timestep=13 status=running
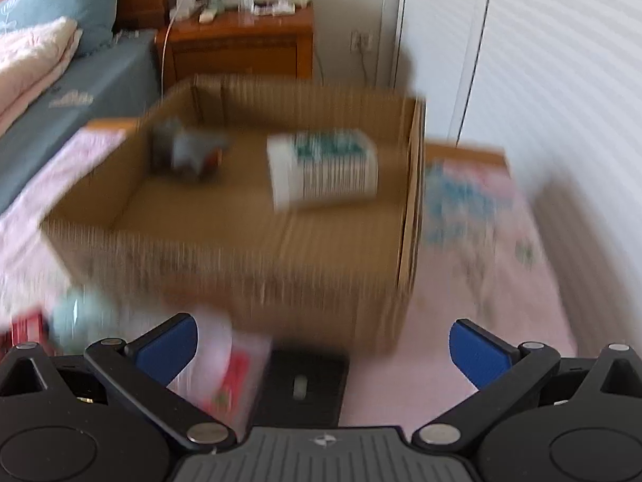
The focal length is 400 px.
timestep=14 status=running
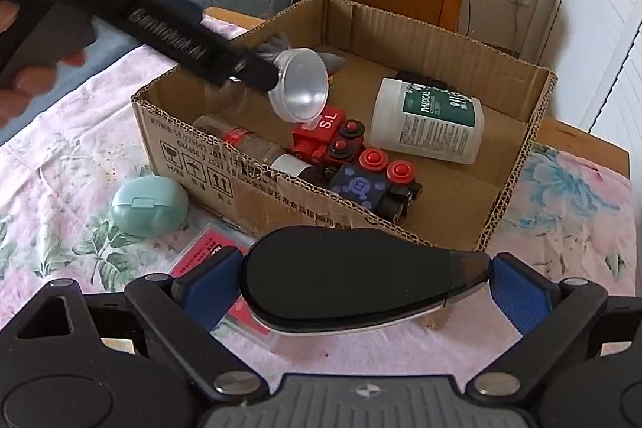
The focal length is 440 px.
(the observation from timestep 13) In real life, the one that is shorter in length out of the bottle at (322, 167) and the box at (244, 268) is the bottle.
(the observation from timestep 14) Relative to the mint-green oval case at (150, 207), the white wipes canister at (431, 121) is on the right in the image.
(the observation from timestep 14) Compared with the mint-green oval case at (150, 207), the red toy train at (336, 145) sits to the right in the photo.
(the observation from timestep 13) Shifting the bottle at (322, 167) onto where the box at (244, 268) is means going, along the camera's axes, 40 mm to the left, 66 mm down and 95 mm back.
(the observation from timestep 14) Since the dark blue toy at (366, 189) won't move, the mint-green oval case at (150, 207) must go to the right in the image to meet it.
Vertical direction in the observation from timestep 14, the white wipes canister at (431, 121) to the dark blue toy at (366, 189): down.
